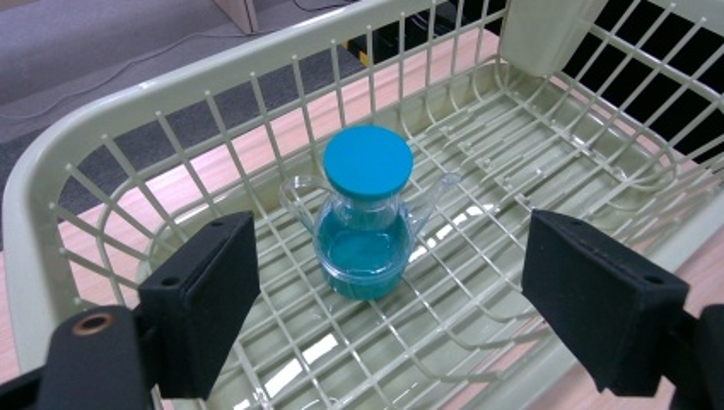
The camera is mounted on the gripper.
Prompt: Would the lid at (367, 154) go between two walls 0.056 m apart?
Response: yep

